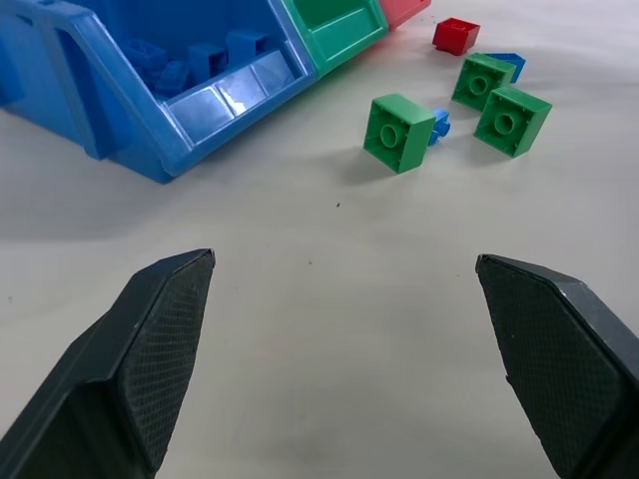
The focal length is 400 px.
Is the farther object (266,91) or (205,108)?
(266,91)

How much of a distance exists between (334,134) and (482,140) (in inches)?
3.81

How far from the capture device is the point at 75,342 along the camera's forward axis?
0.203 feet

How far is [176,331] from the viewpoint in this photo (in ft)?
0.248

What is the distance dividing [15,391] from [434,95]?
0.300 metres

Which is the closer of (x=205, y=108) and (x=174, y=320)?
(x=174, y=320)

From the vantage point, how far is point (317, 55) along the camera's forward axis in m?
0.236

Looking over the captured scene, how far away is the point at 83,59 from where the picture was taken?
166 mm

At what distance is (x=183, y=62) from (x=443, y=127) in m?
0.167

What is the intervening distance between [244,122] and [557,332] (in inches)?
6.51

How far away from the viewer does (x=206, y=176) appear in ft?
0.676

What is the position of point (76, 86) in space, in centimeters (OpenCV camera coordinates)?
(-10.6, -6.8, 16.9)

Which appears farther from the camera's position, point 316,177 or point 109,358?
point 316,177

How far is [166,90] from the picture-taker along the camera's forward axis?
23.3cm

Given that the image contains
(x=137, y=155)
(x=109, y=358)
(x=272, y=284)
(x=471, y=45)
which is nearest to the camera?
(x=109, y=358)

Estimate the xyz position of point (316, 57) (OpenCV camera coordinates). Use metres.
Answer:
(-0.002, -0.111, 0.235)

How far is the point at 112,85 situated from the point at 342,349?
0.138 meters

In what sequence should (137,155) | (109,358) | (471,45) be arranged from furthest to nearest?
(471,45) → (137,155) → (109,358)

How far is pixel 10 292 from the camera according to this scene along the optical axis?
0.150 meters

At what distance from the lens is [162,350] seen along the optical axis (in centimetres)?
6.9

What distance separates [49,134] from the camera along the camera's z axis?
223mm

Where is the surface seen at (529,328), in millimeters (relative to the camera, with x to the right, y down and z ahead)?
(43, 18, 79)
